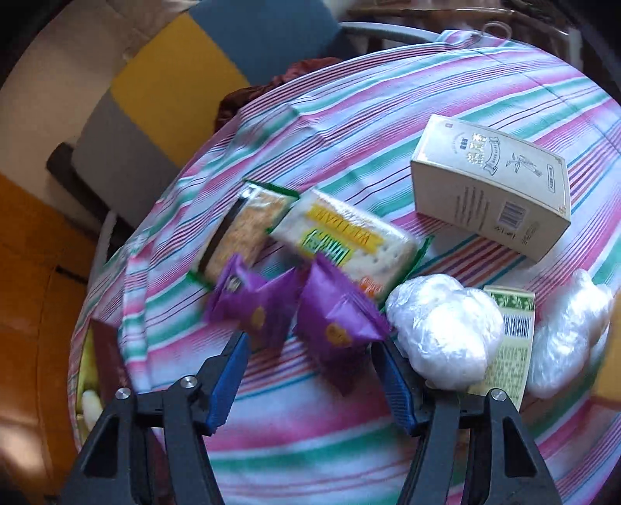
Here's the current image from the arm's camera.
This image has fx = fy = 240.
What is the depth value of the surface at (347, 413) (inches)? Just the number. 4.8
Seen from the camera, which is farther off, the yellow label located at (345, 237) or the surface at (124, 311)? surface at (124, 311)
Depth of the surface at (336, 303) from the viewer (inches)? Just the number. 4.3
What depth does the camera see the surface at (338, 184) at (inches)? Just the number. 7.4
Which sits closer to the camera, the surface at (241, 82) or the surface at (207, 191), in this frame? surface at (207, 191)
